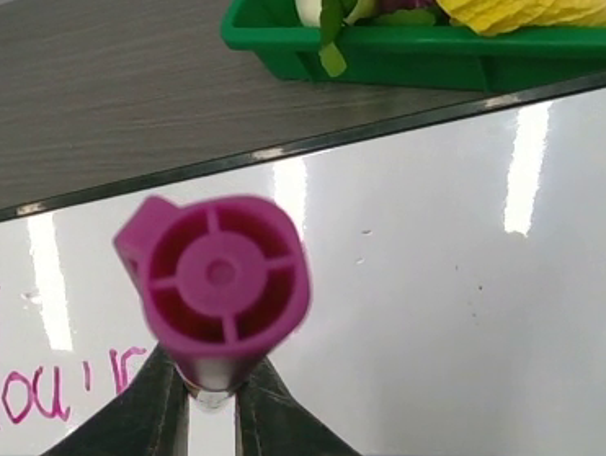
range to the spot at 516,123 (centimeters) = 22.4
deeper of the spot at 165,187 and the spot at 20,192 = spot at 20,192
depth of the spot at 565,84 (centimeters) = 22.1
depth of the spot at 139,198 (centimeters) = 25.4
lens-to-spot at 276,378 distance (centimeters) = 11.7
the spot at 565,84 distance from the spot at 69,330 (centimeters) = 20.8
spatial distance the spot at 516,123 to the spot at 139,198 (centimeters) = 14.1
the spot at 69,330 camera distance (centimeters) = 26.1
